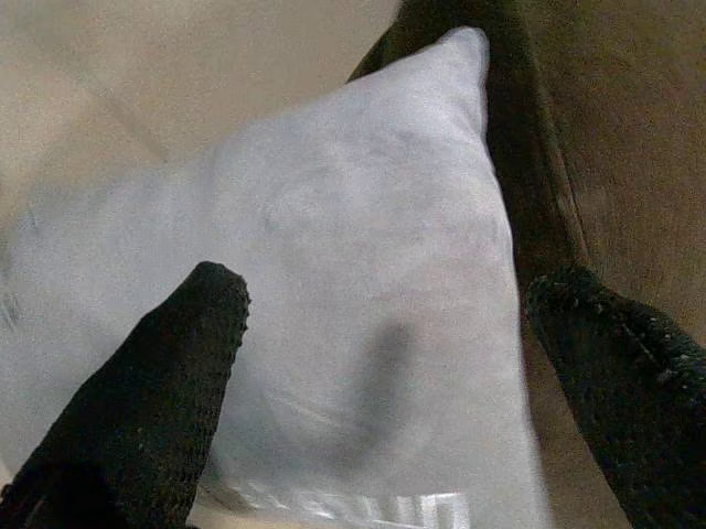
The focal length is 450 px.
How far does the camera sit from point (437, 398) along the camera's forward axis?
7.23 inches

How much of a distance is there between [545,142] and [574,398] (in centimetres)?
15.8

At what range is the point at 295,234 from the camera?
19.2cm

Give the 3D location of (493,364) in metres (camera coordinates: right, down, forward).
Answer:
(0.058, 0.044, 0.185)

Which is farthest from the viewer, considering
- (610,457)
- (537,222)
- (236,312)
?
(537,222)

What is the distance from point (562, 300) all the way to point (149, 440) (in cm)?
7.8

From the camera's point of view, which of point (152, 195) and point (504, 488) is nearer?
point (504, 488)

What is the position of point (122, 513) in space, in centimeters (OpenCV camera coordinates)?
(-3.1, 3.4, 5.9)

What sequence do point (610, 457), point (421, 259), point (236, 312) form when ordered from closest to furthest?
point (610, 457)
point (236, 312)
point (421, 259)

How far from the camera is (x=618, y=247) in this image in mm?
193

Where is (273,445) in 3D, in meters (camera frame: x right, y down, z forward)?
(-0.036, 0.083, 0.197)

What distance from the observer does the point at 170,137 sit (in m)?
0.481

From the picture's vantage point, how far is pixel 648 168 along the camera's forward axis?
7.46 inches

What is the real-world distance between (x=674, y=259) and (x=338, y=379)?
150 mm

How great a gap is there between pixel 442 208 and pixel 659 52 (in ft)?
0.400

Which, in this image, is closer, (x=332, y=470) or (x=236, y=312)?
(x=236, y=312)

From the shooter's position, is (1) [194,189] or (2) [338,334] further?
(1) [194,189]

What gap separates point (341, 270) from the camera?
18.7 cm

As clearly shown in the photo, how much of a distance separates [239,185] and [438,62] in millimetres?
115

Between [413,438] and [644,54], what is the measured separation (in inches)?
7.80

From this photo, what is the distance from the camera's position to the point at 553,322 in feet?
0.305

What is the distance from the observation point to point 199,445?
76 mm

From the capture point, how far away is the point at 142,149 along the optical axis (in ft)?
1.530
